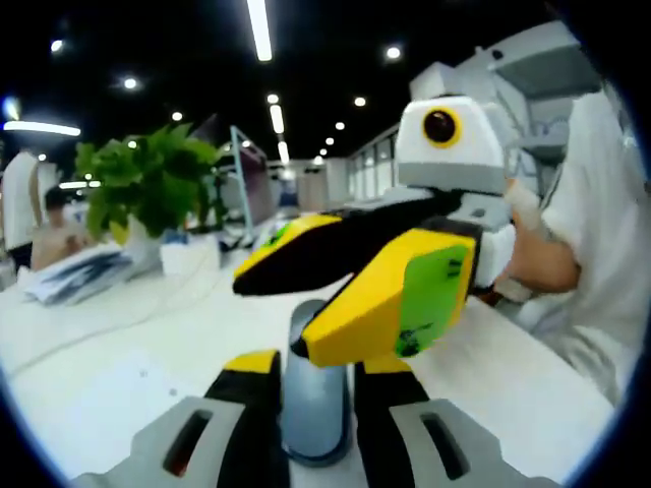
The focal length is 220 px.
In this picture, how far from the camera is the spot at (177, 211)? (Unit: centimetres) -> About 28.6 centimetres.
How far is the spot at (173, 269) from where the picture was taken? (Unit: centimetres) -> That's 28.5 centimetres.
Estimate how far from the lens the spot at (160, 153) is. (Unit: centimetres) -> Approximately 25.9 centimetres.
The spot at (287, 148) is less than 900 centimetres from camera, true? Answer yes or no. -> Yes
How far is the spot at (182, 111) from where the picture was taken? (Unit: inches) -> Around 107.6 inches.
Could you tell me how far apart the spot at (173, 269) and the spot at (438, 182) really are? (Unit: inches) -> About 14.3 inches.
